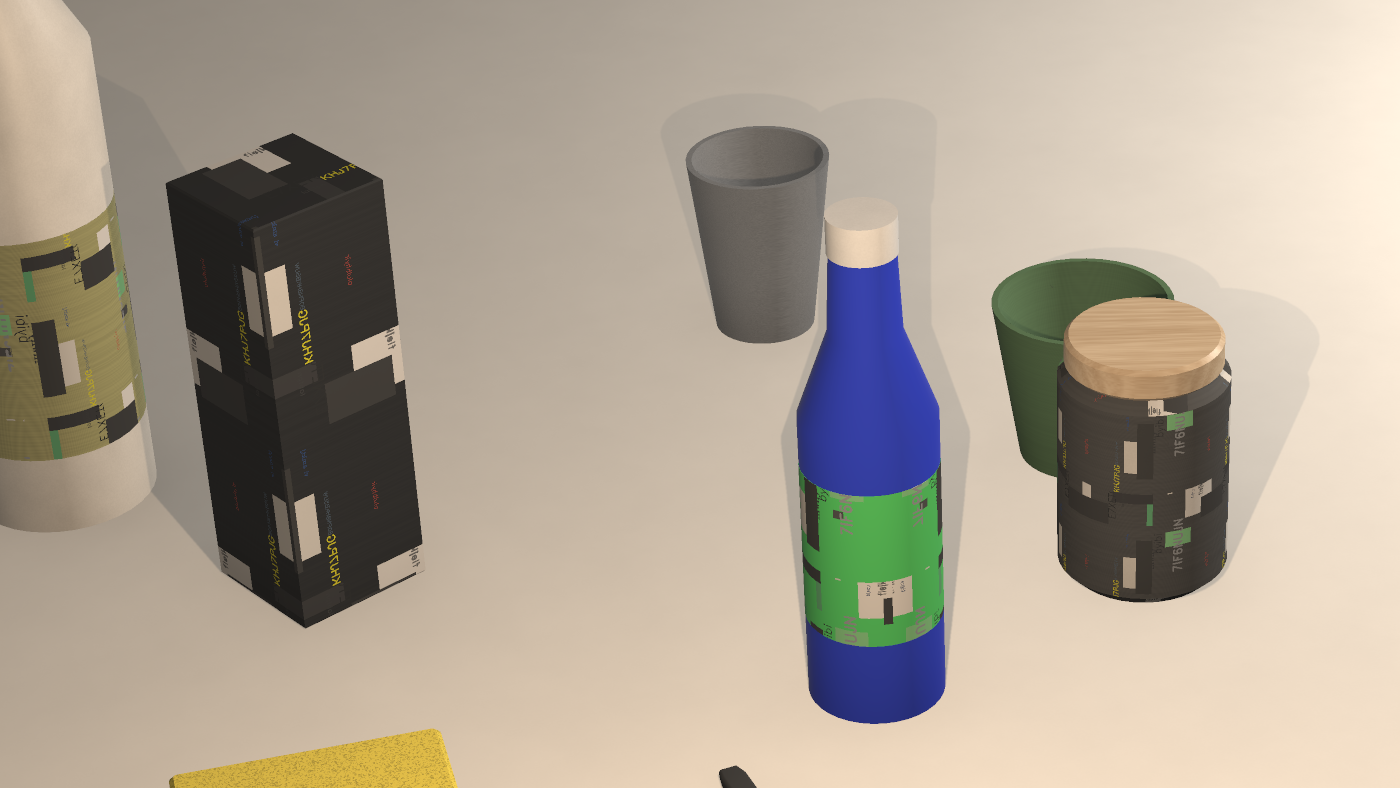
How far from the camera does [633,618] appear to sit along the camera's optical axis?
158.5cm

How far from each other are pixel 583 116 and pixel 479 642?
54.9 cm

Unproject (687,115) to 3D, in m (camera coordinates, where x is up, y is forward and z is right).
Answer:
(0.163, 2.042, -0.007)

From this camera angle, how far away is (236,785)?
1.420m

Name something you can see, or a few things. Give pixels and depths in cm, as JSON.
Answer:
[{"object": "jar", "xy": [1143, 449], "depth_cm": 152.7}, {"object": "bottle", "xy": [870, 488], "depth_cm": 144.4}]

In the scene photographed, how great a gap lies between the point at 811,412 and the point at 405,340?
1.406 feet

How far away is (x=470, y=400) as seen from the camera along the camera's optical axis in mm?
1765

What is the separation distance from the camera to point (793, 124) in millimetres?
2024

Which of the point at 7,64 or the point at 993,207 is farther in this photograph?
the point at 993,207

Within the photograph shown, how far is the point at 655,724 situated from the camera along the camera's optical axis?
1.512 m

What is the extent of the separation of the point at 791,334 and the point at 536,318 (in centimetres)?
13.8

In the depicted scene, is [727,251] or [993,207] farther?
[993,207]

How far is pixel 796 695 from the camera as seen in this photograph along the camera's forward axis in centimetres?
152.5

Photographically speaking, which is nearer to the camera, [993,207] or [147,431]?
[147,431]

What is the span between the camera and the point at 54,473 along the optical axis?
65.36 inches

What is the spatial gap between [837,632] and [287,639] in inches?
10.43

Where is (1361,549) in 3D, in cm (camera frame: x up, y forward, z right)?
(-7.1, 160.2, 30.3)

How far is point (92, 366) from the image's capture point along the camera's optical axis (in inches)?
64.70
